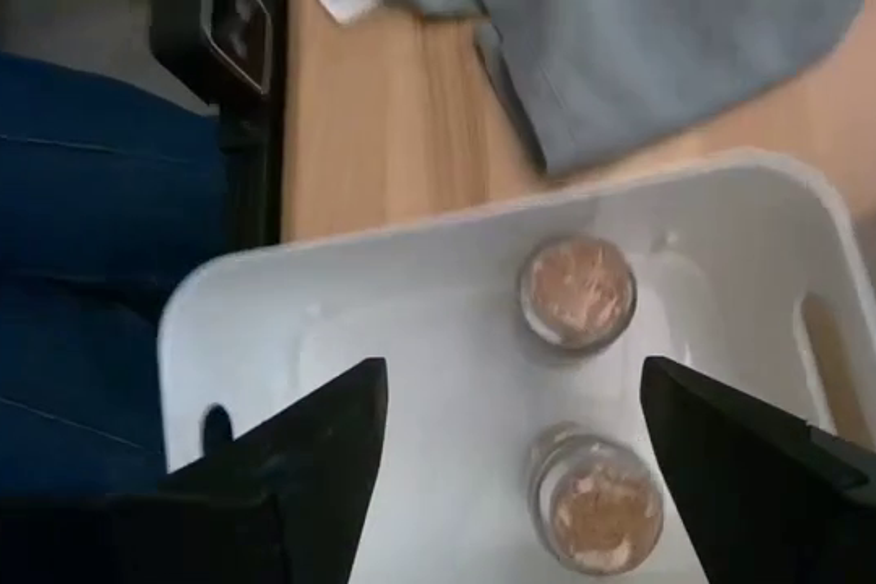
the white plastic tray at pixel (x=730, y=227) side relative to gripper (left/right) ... Right
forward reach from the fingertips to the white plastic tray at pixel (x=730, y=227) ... 8.7 centimetres
